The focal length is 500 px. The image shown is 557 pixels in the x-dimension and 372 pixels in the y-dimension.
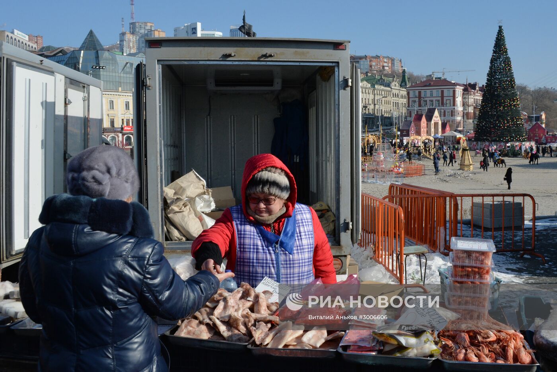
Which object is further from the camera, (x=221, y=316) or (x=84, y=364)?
(x=221, y=316)

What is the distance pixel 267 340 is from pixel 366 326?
1.91 ft

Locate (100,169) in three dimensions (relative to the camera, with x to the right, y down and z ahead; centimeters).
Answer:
(-76, -7, 214)

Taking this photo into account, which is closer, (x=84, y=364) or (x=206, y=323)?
(x=84, y=364)

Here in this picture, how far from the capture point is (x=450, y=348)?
2.83 meters

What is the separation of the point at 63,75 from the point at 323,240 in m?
4.63

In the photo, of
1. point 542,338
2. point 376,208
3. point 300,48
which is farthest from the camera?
point 376,208

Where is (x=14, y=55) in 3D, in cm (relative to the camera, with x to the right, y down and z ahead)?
(-271, -135, 517)

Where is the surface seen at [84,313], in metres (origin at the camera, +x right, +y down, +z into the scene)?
(-0.80, 0.53, 2.08)

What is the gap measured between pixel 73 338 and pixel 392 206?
621 centimetres

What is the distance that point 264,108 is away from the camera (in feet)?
30.3

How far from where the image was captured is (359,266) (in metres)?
7.70

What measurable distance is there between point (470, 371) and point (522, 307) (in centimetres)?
140

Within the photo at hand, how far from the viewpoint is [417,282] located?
7523 millimetres

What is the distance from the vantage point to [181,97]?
8.74 metres

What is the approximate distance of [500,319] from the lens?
3797mm

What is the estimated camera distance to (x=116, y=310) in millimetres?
2098

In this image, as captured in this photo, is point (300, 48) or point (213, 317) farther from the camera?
point (300, 48)

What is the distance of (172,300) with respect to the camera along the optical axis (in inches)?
86.8

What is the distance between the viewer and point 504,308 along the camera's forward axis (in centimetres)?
604

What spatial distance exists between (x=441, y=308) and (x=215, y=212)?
4.55m

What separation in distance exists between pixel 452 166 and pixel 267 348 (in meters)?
41.4

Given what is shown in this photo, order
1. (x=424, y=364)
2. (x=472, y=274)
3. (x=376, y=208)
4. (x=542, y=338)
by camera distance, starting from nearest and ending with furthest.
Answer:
1. (x=424, y=364)
2. (x=542, y=338)
3. (x=472, y=274)
4. (x=376, y=208)
